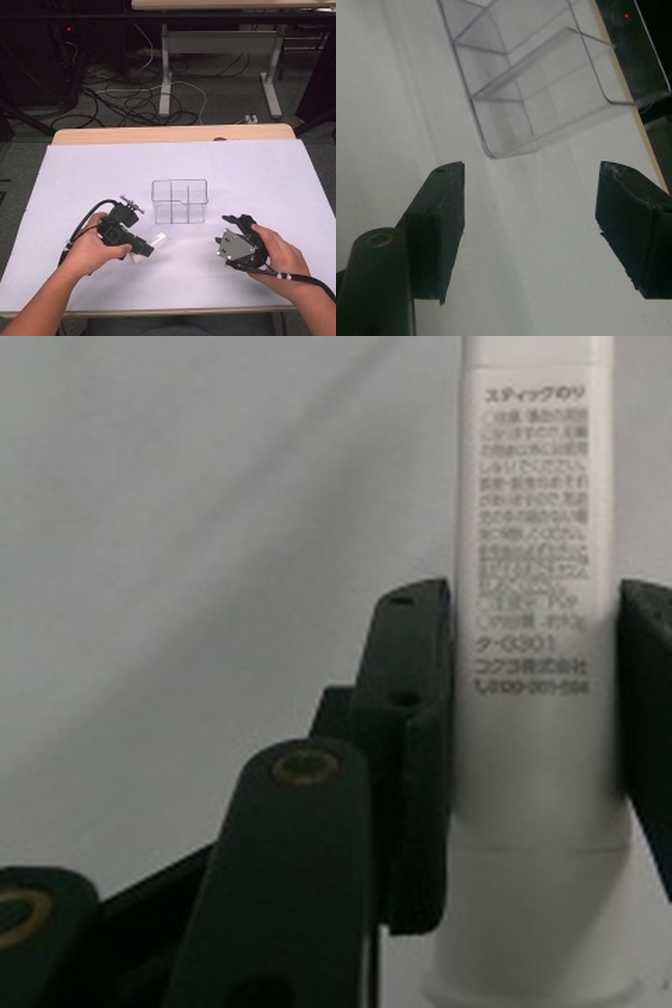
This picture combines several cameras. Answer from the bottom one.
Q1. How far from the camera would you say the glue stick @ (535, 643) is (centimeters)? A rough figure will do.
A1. 9 cm

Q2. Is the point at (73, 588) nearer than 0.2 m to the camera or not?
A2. yep

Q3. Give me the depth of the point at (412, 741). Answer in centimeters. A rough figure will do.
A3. 8 cm

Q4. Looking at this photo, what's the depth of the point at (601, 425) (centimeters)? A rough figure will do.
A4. 9 cm

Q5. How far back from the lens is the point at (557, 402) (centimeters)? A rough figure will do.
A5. 9 cm

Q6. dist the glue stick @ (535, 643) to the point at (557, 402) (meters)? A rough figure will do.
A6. 0.03 m

